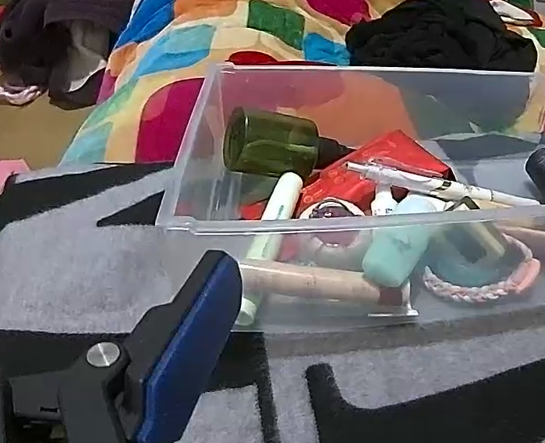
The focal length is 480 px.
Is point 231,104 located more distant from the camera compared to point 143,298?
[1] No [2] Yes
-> 2
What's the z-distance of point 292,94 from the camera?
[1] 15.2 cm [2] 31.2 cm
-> 2
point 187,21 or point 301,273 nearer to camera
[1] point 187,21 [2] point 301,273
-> 2
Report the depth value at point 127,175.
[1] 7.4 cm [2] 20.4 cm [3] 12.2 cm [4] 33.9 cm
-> 4
